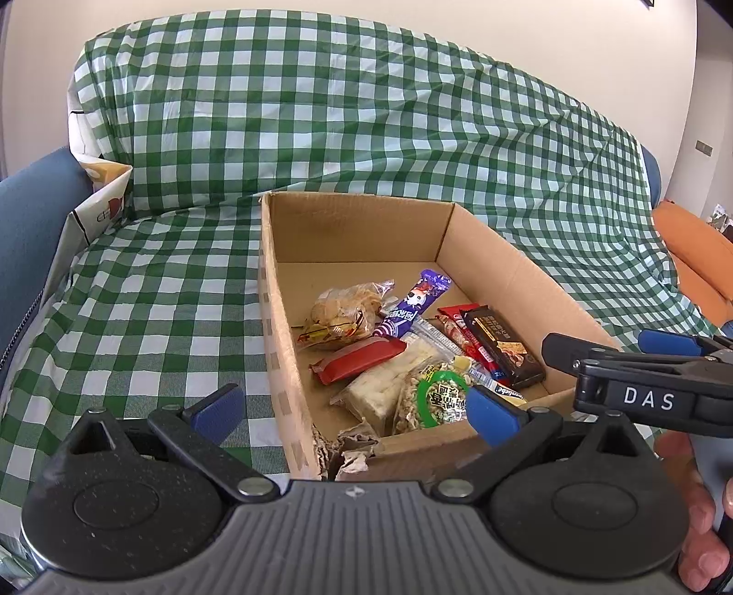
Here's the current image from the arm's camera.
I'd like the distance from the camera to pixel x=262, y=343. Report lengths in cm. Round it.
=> Close to 38 centimeters.
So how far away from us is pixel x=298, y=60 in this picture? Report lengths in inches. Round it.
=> Maybe 20 inches.
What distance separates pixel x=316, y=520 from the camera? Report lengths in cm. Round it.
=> Its depth is about 5 centimeters.
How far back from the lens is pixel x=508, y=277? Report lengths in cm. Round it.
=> Its depth is about 39 centimeters.
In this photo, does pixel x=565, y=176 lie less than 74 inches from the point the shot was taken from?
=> Yes.
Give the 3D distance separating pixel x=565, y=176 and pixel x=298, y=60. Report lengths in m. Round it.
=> About 0.76 meters apart.
